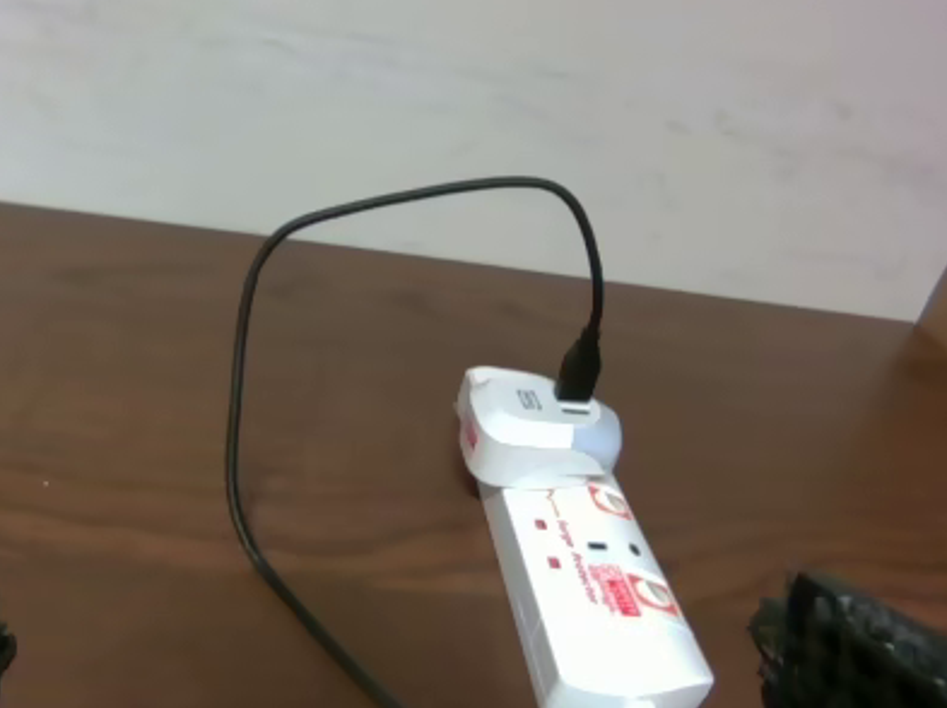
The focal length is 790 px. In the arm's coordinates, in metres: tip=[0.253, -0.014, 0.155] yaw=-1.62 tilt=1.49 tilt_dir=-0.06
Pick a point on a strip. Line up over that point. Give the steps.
Strip: at (596, 593)
Spot straight below the gripper: below the image
Gap right in the image ~ 0.106 m
Gap up in the image ~ 0.151 m
Image right, in the arm's axes = (cos(yaw), sin(yaw)) = (cos(-1.62), sin(-1.62)) = (-0.049, -0.999)
Image up, in the arm's axes = (-sin(yaw), cos(yaw)) = (0.999, -0.049)
Move = gap right * image right + gap up * image up = 0.106 * (-0.049, -0.999) + 0.151 * (0.999, -0.049) = (0.146, -0.113) m
Goal = tip + move = (0.253, -0.014) + (0.146, -0.113) = (0.399, -0.127) m
Distance to move = sqrt(0.146**2 + (-0.113)**2) = 0.185 m
Lined up already (within 0.02 m)? 0.185 >= 0.02, so no
